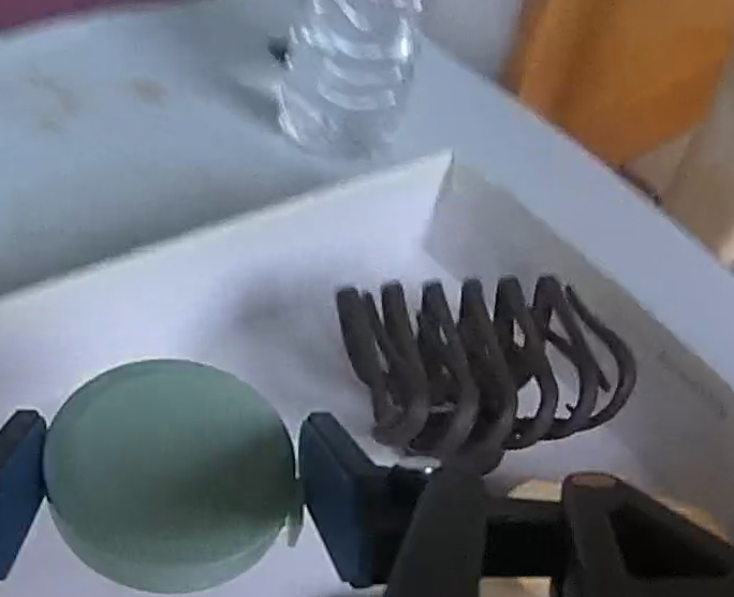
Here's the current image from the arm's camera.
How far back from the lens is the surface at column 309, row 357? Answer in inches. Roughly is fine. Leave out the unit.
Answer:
11
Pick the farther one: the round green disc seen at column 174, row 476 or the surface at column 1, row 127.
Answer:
surface at column 1, row 127
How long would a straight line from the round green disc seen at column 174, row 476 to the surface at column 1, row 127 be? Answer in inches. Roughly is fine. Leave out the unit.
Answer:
11
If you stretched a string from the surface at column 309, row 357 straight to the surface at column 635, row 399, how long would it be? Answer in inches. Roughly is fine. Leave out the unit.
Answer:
5
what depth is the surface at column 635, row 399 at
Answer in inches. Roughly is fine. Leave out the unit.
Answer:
11
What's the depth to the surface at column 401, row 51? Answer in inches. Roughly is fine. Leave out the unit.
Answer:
14
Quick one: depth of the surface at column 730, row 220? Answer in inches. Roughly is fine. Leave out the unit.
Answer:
17
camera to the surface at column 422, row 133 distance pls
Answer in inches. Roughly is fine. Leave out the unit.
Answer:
17
